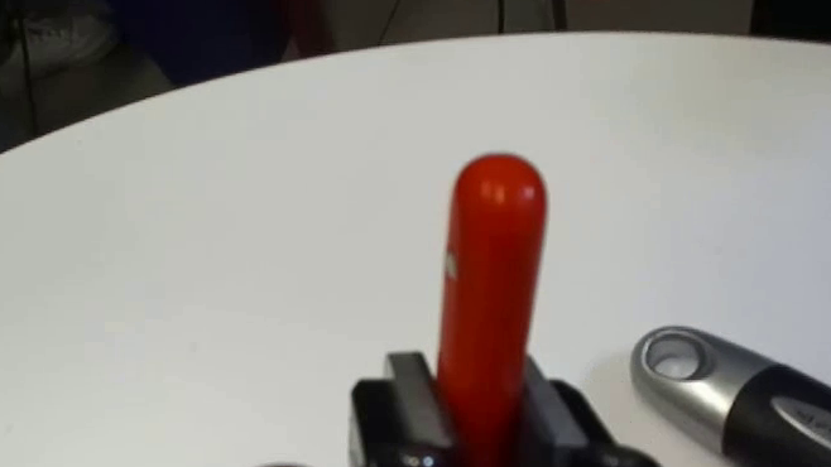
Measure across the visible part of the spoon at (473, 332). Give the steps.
Physical span ≈ 1.3 cm
Endpoints: (441, 329), (527, 338)
Span in the image = √((527 - 441)² + (338 - 329)²) = 86 px
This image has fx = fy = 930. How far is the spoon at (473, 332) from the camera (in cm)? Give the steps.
Distance from the camera = focal length · physical span / span in the image = 930 · 1.3 / 86 = 14.1 cm
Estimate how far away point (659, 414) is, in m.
0.268
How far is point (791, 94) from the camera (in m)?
0.301
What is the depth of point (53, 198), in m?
0.394
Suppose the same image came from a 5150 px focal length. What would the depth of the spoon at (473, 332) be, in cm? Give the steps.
Distance from the camera = focal length · physical span / span in the image = 5150 · 1.3 / 86 = 77.8 cm
